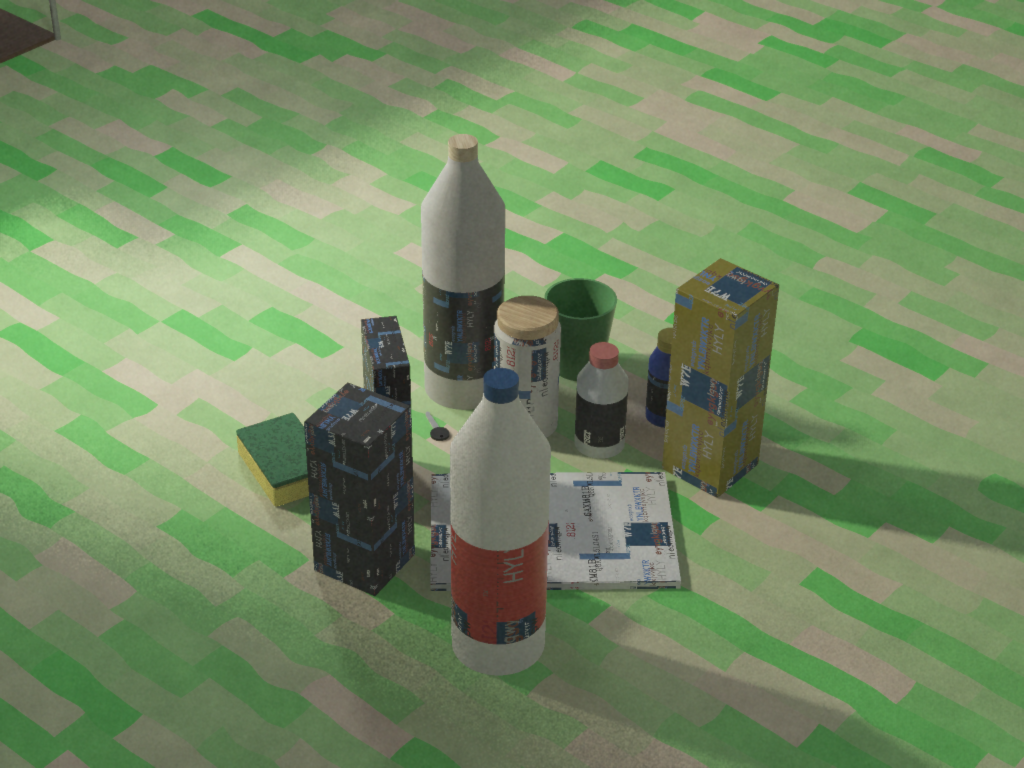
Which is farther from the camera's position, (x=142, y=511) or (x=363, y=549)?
(x=142, y=511)

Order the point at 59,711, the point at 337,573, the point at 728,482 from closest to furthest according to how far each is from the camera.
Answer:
the point at 59,711 < the point at 337,573 < the point at 728,482

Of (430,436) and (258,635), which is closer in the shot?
(258,635)

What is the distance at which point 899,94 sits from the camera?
264.2 cm

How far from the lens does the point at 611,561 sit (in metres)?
1.844

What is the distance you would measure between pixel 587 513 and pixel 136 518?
0.458 meters

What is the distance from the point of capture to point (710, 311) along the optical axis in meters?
1.817

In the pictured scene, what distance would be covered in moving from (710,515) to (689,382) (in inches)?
5.59

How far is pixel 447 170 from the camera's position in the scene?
1909 mm

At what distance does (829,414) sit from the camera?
2.052m

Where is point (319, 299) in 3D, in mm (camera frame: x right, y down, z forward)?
(-228, -100, 2218)

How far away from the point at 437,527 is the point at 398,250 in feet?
1.733

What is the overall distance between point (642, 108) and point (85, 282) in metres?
0.823

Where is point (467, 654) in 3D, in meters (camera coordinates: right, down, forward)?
(-0.041, 0.250, 1.730)

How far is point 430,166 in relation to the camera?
8.095ft

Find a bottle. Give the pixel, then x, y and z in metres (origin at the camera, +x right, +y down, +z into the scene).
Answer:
[461,276], at (-0.053, -0.112, 1.945)

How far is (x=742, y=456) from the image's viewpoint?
1.942m

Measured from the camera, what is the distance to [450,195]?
1.908m

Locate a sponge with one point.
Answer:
(276,457)
